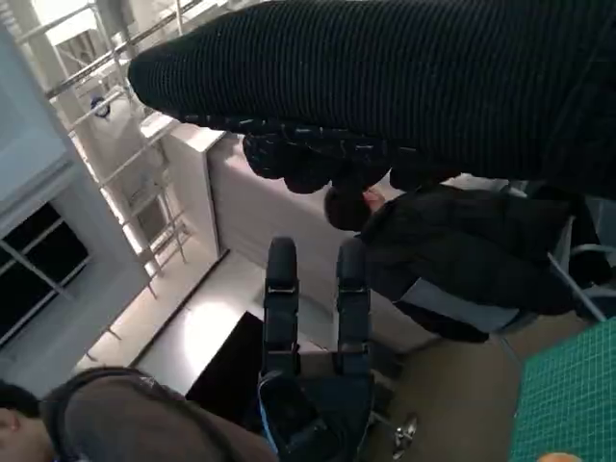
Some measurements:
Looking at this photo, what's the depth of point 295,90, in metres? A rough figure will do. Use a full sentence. The z-distance from the camera to point 295,90 is 0.07 m.
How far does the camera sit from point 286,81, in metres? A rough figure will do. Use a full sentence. From where the picture was taken, point 286,81 is about 0.08 m away.
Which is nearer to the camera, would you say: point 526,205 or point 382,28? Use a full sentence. In this photo, of point 526,205 and point 382,28, the one closer to the camera is point 382,28.
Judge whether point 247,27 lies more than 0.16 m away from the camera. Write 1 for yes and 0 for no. 0
